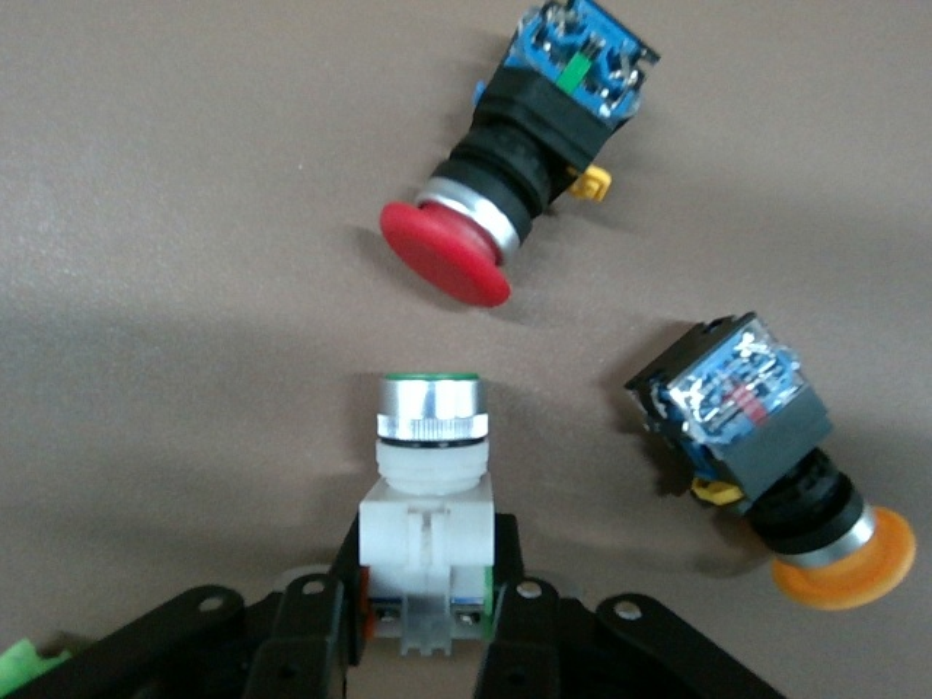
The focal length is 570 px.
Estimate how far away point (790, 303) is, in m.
0.18
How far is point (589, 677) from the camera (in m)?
0.11
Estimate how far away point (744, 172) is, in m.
0.18
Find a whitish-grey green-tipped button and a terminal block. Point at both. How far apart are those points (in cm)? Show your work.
Whitish-grey green-tipped button: pixel (425, 407), depth ≈ 12.9 cm
Terminal block: pixel (564, 86), depth ≈ 13.8 cm
Difference across the image ≈ 8.4 cm
Depth difference = 13.8 - 12.9 = 0.9 cm
Distance = √(difference across the image² + depth difference²) = √(8.4² + 0.9²) = 8.4 cm
